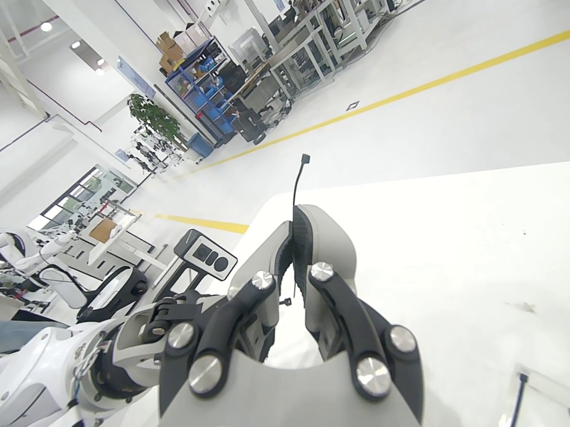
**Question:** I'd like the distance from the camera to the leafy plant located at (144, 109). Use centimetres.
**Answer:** Maybe 461.2 cm.

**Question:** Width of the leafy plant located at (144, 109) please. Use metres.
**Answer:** It's about 0.547 m across.

